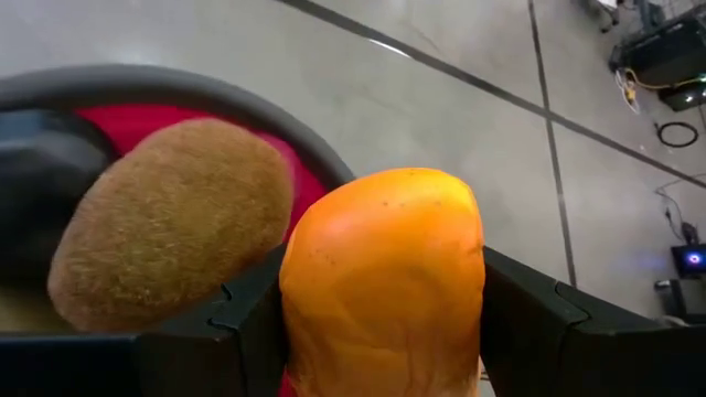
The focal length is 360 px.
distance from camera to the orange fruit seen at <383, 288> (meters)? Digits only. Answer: 0.074
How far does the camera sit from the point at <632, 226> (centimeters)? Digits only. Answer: 272.9
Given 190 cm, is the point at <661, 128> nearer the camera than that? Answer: No
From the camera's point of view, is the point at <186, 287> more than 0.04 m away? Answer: Yes
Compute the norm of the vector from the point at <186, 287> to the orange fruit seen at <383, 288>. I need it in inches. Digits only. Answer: 1.9
